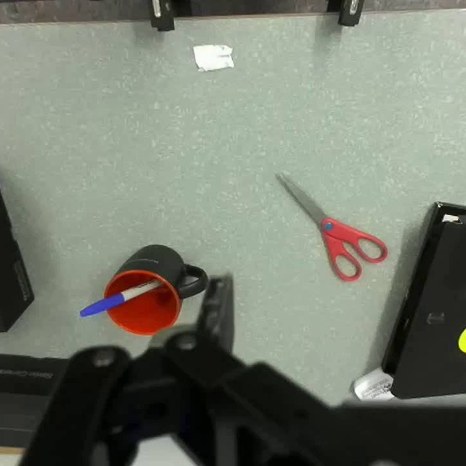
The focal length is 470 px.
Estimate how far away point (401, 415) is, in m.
0.093
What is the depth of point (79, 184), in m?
0.585
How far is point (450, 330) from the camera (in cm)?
61.3
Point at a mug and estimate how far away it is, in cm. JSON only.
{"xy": [146, 312], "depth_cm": 59.5}
